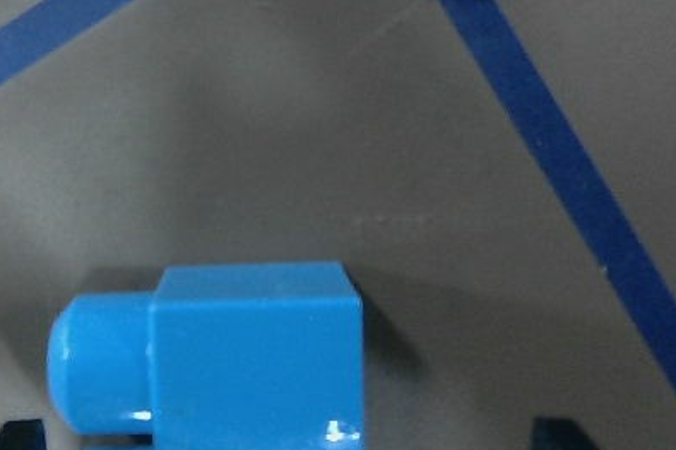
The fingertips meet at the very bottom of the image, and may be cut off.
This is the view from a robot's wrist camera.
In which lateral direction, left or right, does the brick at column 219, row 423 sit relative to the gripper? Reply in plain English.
With respect to the fingers, the brick at column 219, row 423 is located on the left.

